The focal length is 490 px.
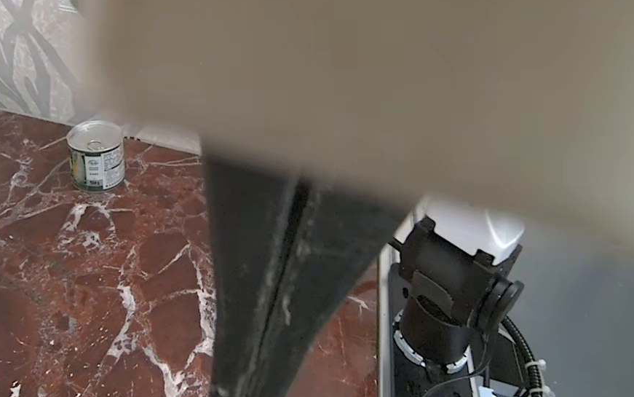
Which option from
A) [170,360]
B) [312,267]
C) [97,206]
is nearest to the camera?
[312,267]

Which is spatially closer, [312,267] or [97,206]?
[312,267]

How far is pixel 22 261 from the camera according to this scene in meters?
0.504

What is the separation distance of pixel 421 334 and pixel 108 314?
30.6 cm

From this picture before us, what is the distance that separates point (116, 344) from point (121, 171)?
25.5 cm

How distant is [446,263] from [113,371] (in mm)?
307

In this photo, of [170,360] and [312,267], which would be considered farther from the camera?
[170,360]

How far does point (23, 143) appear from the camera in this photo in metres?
0.665

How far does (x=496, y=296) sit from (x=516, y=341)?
154mm

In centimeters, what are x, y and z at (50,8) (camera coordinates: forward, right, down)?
(70.1, -42.9, -28.6)

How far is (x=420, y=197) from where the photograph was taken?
2.64 inches

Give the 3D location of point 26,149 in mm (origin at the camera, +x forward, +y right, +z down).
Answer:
(654, -431, -66)

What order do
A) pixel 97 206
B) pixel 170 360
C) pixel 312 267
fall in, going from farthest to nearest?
pixel 97 206, pixel 170 360, pixel 312 267

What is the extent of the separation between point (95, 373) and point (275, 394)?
403mm

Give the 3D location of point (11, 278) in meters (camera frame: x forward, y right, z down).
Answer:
(0.485, -0.332, 0.083)

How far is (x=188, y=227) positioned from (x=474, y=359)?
1.106 ft

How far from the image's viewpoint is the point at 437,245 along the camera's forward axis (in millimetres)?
440

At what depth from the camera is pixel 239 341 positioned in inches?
3.71

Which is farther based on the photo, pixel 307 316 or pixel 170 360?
pixel 170 360

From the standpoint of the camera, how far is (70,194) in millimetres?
605

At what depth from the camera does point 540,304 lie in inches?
24.78

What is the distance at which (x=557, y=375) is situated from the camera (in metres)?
0.556

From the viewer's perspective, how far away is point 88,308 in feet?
1.576
